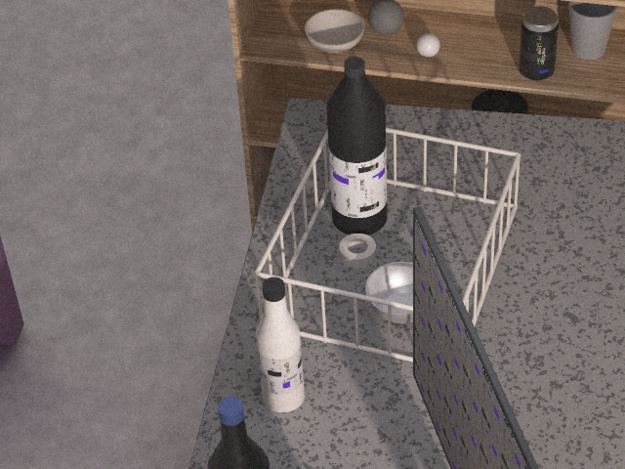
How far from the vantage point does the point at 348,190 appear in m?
2.34

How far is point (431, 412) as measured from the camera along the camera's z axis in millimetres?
1980

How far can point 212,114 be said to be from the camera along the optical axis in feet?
12.10

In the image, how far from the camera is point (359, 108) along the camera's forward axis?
7.336ft

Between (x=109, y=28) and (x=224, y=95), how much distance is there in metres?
0.42

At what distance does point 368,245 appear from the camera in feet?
7.75

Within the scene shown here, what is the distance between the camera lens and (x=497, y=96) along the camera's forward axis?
2977 mm

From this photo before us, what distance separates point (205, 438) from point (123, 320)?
1119 mm

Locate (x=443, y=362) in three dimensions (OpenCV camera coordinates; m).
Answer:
(0.159, 0.155, 1.842)

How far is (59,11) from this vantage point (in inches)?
158.19

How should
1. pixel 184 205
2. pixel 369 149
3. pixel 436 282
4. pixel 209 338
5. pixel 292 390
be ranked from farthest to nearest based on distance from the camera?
pixel 184 205 → pixel 209 338 → pixel 369 149 → pixel 292 390 → pixel 436 282

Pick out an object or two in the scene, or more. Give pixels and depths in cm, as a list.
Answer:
- bottle (357, 152): 228.2 cm

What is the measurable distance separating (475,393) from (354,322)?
49.9 centimetres

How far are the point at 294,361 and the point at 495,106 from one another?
1054 mm

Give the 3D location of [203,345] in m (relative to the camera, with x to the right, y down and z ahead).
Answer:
(-0.226, 0.230, 3.162)

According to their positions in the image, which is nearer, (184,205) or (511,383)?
(511,383)

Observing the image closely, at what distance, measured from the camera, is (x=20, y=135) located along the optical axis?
3667mm

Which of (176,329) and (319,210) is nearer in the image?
(319,210)
